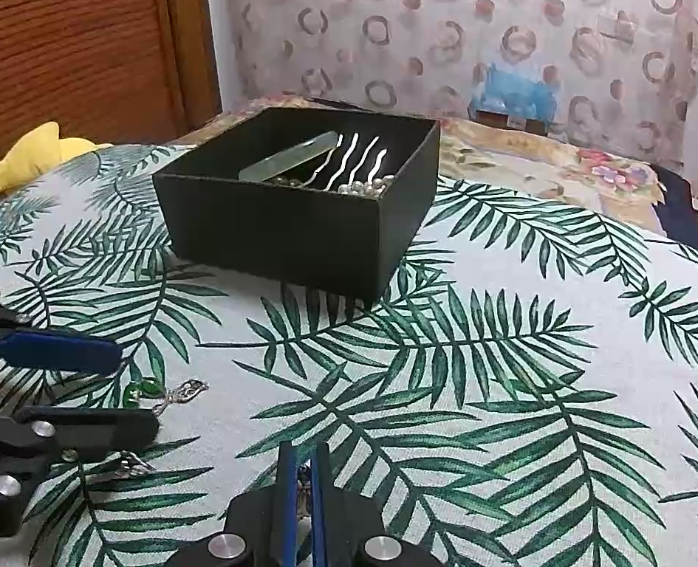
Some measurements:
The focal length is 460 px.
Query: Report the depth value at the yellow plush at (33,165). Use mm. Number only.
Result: 615
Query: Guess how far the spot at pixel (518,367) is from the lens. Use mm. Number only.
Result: 187
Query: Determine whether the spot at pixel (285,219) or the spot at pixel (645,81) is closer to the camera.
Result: spot at pixel (285,219)
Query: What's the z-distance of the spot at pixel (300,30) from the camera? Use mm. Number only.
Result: 1989
